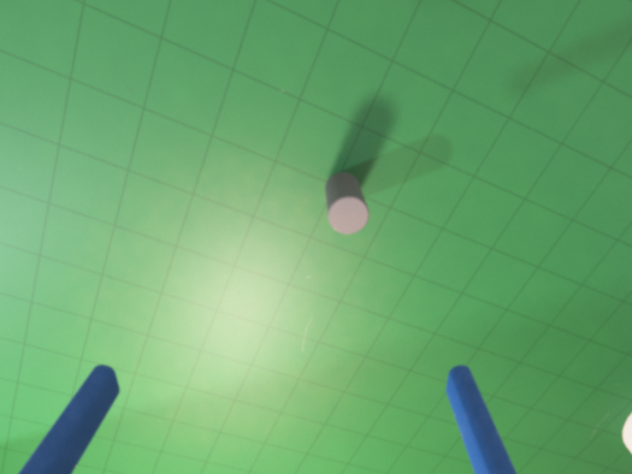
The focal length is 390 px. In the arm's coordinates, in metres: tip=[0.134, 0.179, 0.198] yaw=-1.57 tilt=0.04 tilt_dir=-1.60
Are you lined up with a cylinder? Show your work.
Cylinder: at (346, 203)
Going straight down, the gripper lands at: (296, 211)
Gap right in the image ≈ 0.026 m
Gap up in the image ≈ 0.022 m
Image right, in the arm's axes = (cos(yaw), sin(yaw)) = (cos(-1.57), sin(-1.57)) = (0.001, -1.000)
Image up, in the arm's axes = (-sin(yaw), cos(yaw)) = (1.000, 0.001)
Move = gap right × image right + gap up × image up = 0.026 × (0.001, -1.000) + 0.022 × (1.000, 0.001) = (0.022, -0.026) m
Goal = tip + move = (0.134, 0.179) + (0.022, -0.026) = (0.156, 0.153) m
Length of the move = √(0.022² + (-0.026)²) = 0.034 m
Lined up (within 0.02 m)? 0.034 ≥ 0.02, so no
